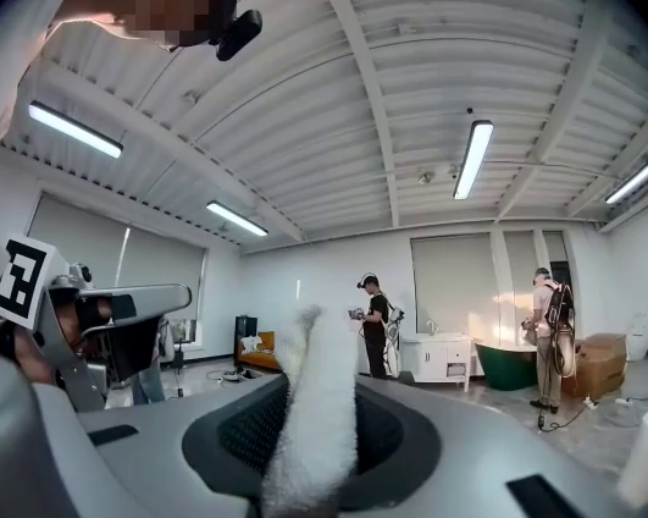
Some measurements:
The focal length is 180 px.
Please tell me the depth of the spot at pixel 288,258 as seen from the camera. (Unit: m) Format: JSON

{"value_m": 4.3}

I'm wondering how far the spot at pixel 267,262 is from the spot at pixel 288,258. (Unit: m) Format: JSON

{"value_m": 0.6}

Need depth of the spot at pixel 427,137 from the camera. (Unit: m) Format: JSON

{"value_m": 1.8}

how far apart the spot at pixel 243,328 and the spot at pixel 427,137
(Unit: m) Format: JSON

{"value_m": 4.7}

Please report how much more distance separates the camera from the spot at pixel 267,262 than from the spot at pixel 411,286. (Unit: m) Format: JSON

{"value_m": 1.3}

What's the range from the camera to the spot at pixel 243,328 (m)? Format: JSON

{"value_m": 3.8}

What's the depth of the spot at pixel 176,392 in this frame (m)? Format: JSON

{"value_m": 1.7}

